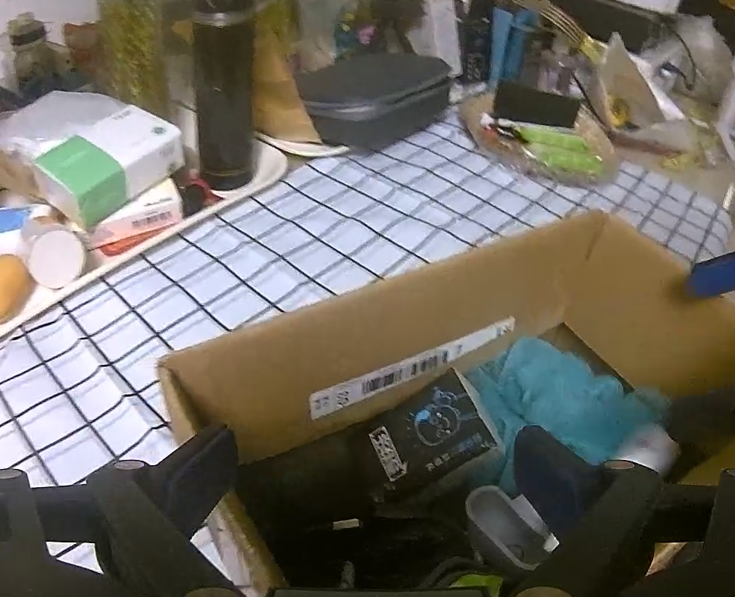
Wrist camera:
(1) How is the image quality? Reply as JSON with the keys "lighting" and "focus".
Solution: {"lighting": "bright on the table, dark inside the box", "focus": "somewhat soft, with a blurry background"}
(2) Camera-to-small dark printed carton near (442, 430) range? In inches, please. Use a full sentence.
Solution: The distance between the lens and the small dark printed carton near (442, 430) is 10.5 in.
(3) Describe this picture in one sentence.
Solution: A black gripper is held over an open box of mixed items on a cluttered table with a checked cover.
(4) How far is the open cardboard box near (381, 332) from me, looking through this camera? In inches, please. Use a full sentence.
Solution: Measured from the camera, the open cardboard box near (381, 332) is 10.1 in away.
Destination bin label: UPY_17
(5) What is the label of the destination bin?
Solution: UPY_17
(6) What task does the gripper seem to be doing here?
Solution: It seems to be picking something out of a box or putting something into it.
